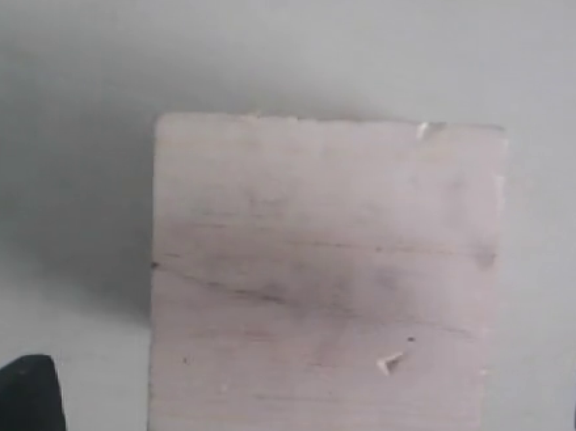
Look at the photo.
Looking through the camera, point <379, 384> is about 15 cm away.
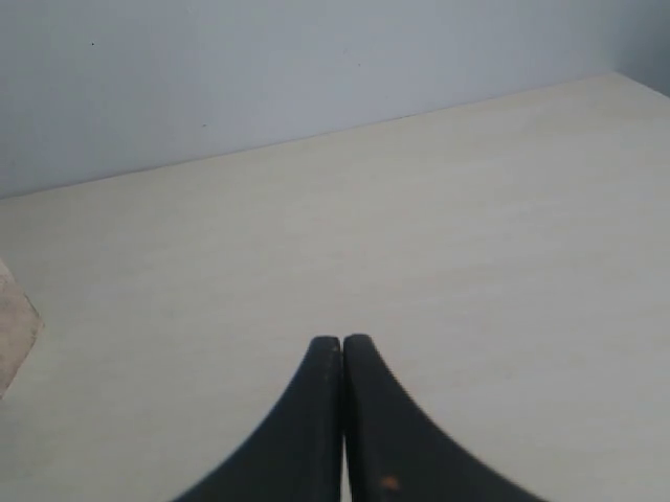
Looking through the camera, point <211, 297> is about 43 cm away.
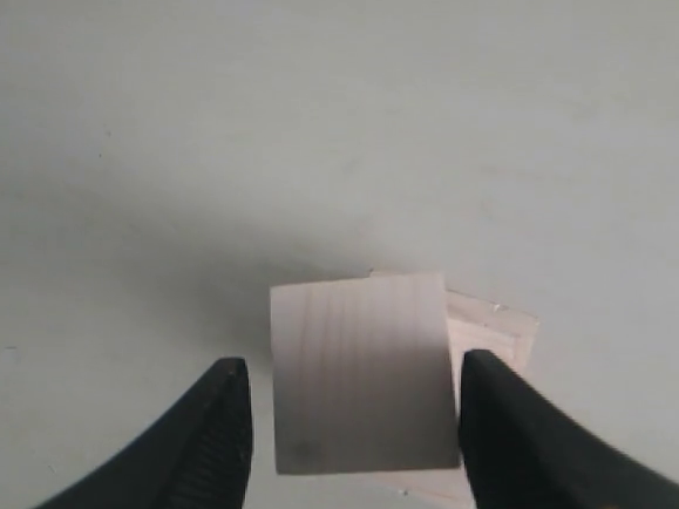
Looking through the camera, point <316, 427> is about 12 cm away.
